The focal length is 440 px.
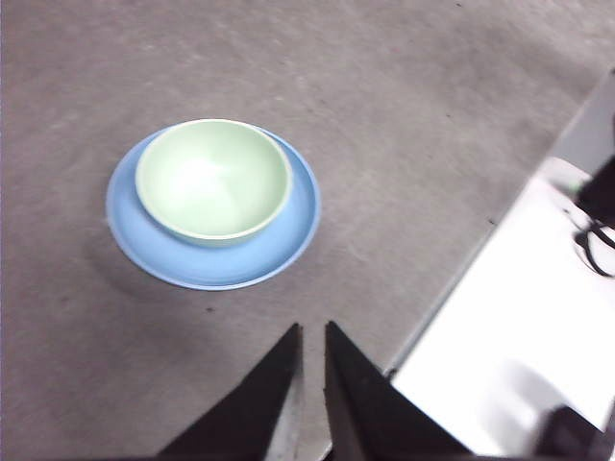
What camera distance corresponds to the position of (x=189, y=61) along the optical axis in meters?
0.550

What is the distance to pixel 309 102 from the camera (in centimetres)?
54.5

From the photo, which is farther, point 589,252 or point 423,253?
point 589,252

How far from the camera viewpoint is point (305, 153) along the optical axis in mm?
502

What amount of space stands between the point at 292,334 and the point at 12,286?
369 mm

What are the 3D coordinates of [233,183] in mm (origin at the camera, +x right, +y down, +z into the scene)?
(-86, -50, 459)

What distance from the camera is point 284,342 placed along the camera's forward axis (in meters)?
0.108

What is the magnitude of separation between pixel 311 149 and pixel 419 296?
0.677 feet

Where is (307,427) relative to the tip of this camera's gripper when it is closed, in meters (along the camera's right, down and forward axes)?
(-0.007, 0.131, 0.233)

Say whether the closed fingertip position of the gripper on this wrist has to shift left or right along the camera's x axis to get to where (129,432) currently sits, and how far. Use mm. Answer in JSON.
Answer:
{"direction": "left", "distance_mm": 143}

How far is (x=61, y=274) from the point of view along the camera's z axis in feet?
1.280

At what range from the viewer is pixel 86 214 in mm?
423

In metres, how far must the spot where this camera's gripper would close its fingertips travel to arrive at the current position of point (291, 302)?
0.289

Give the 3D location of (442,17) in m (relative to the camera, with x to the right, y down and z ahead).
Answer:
(0.198, -0.332, 0.681)

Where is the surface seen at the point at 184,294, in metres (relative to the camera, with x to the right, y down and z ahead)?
(-0.118, 0.058, 0.398)

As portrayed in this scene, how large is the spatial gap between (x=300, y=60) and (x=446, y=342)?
0.401 metres

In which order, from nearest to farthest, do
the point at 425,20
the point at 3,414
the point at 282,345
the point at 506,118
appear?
the point at 282,345 → the point at 3,414 → the point at 506,118 → the point at 425,20

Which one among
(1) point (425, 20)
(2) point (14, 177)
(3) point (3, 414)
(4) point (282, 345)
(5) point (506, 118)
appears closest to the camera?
(4) point (282, 345)

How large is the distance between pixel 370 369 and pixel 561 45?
77.9 cm

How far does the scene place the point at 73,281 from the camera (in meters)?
0.388

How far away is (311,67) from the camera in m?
0.578

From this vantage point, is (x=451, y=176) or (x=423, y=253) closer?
(x=423, y=253)

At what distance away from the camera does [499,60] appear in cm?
64.8

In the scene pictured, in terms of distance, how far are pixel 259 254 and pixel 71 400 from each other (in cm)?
19.2

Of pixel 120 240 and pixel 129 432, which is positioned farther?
pixel 120 240

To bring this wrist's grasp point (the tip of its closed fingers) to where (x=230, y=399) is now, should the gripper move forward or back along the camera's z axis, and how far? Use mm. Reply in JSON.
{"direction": "back", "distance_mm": 40}

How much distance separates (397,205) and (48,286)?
0.348 metres
